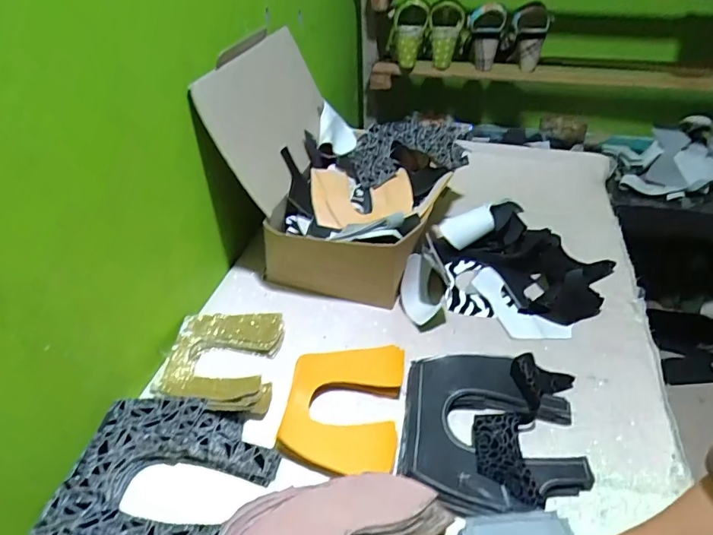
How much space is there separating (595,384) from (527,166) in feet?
1.831

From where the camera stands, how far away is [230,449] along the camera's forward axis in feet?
1.663

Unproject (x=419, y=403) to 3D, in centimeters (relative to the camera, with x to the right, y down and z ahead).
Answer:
(7.0, 15.1, 53.9)

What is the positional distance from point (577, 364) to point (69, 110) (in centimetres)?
73.6

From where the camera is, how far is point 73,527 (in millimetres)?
435

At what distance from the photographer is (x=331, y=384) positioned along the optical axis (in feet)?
1.845

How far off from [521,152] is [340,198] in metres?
0.484

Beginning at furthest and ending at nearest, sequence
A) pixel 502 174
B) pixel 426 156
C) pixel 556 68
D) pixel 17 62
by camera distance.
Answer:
pixel 556 68 → pixel 502 174 → pixel 426 156 → pixel 17 62

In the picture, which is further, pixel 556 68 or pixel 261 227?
pixel 556 68

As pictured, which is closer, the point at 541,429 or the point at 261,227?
the point at 541,429

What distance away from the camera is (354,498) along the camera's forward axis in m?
0.433

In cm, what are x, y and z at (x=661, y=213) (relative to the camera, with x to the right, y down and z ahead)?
(67.5, -11.9, 107.5)

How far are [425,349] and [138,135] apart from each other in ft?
1.556

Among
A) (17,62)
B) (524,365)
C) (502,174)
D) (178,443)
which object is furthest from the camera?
(502,174)

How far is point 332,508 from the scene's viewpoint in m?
0.428

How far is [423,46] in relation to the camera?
3.937 ft

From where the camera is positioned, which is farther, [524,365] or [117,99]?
[117,99]

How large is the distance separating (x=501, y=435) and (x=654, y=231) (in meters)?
0.810

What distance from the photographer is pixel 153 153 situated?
657mm

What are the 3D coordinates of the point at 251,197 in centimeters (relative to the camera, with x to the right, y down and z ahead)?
(-13.9, -9.2, 64.3)

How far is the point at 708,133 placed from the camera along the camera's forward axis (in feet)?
3.785

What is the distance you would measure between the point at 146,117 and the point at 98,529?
46.7cm

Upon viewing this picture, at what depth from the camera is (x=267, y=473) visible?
490mm
